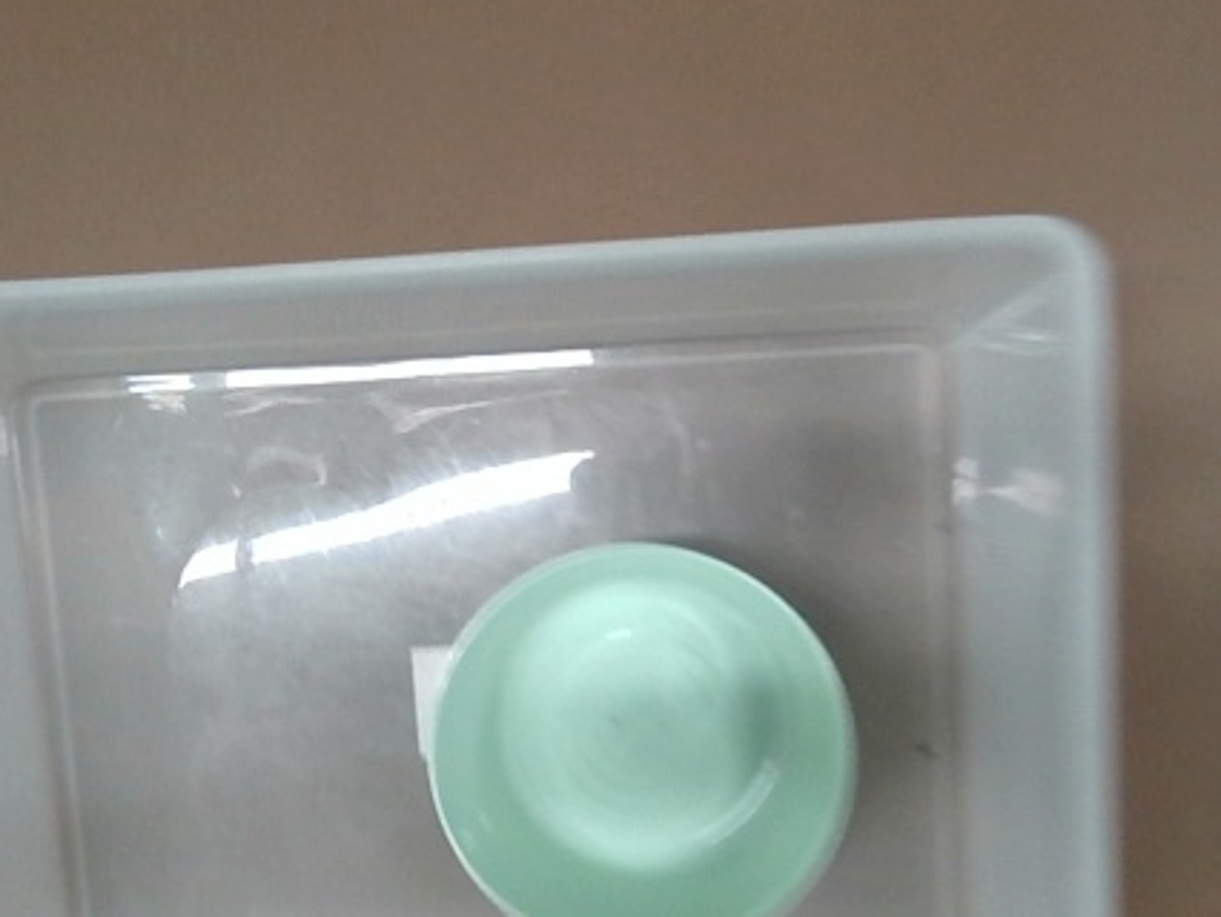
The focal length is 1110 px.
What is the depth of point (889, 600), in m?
0.351
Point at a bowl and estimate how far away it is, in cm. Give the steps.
Location: (643, 743)
Edges: (431, 753), (852, 753)
Size in pixels = 852 - 431 = 421 px
Physical size: about 12.6 cm
Depth = focal length * physical size / size in pixels = 1110 * 12.6 / 421 = 33.2 cm
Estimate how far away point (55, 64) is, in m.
0.337
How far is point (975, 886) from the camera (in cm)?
35.5
